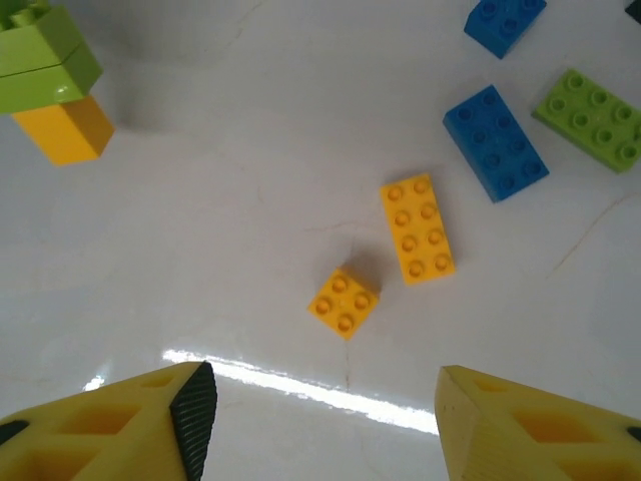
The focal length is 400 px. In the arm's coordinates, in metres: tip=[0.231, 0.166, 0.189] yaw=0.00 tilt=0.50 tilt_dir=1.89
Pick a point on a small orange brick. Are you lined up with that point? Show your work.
Small orange brick: pixel (343, 302)
Going straight down, the gripper lands at: (362, 299)
Error right in the picture ~ -0.012 m
Error up in the picture ~ -0.002 m
Picture right, in the arm's axes = (cos(yaw), sin(yaw)) = (cos(0.00), sin(0.00)) = (1.000, 0.000)
Picture up, in the arm's axes = (-sin(yaw), cos(yaw)) = (0.000, 1.000)
Move = error right * picture right + error up * picture up = -0.012 * (1.000, 0.000) + (-0.002) * (0.000, 1.000) = (-0.012, -0.002) m
Target = tip + move = (0.231, 0.166) + (-0.012, -0.002) = (0.219, 0.164) m
Distance to move = sqrt((-0.012)**2 + (-0.002)**2) = 0.012 m
Lined up (within 0.02 m)? 0.012 < 0.02, so yes
